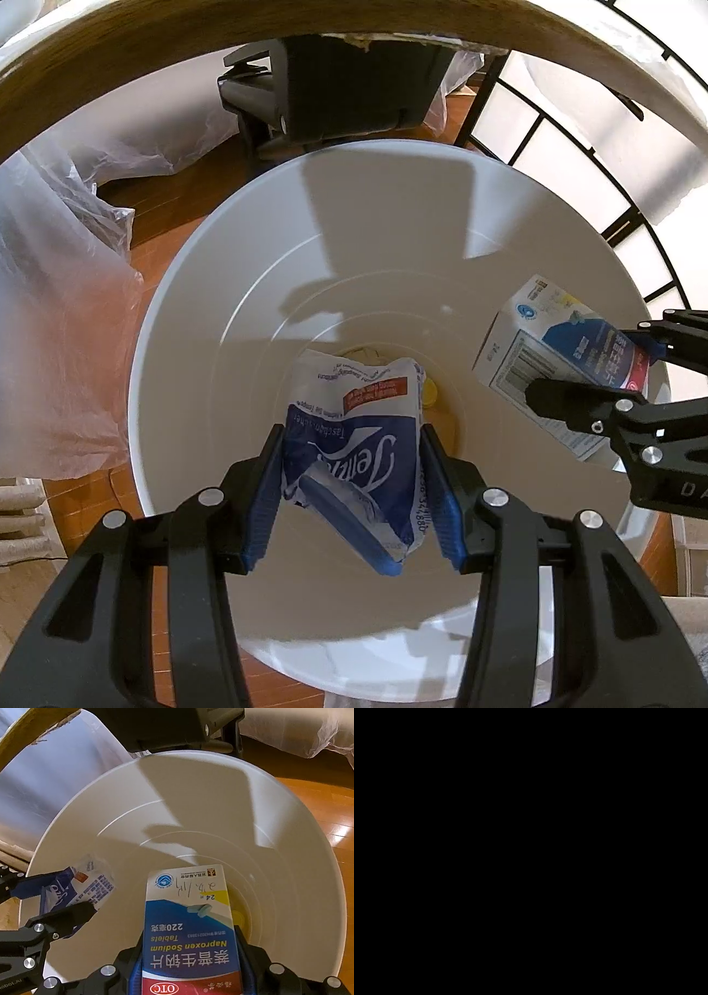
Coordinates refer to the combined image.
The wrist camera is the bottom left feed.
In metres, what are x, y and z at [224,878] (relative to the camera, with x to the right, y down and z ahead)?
(0.027, 0.015, 0.111)

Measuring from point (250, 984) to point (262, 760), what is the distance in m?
1.23

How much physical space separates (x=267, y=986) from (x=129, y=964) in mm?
59

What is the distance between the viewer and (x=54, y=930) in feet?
0.34

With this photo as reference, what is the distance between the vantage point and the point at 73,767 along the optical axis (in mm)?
460

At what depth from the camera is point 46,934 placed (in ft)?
0.29

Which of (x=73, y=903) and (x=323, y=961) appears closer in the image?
(x=323, y=961)

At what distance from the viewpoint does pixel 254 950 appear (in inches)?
3.17

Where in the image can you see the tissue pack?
(85, 883)

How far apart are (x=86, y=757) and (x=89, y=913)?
1.630 ft

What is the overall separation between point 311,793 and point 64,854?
1.10 meters

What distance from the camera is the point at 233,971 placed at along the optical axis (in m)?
0.07

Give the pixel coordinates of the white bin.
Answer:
[300,828]

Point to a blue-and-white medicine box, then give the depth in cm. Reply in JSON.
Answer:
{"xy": [189, 935], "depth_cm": 8.9}

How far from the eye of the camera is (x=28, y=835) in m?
0.43

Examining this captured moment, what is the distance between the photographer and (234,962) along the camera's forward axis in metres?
0.08

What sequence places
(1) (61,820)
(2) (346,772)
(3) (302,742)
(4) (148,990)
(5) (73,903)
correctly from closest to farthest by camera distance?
(4) (148,990)
(5) (73,903)
(1) (61,820)
(3) (302,742)
(2) (346,772)

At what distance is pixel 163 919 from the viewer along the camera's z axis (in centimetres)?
9.7

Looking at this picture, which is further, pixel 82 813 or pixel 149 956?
pixel 82 813

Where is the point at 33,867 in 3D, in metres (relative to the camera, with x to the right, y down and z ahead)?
(-0.144, 0.008, 0.163)
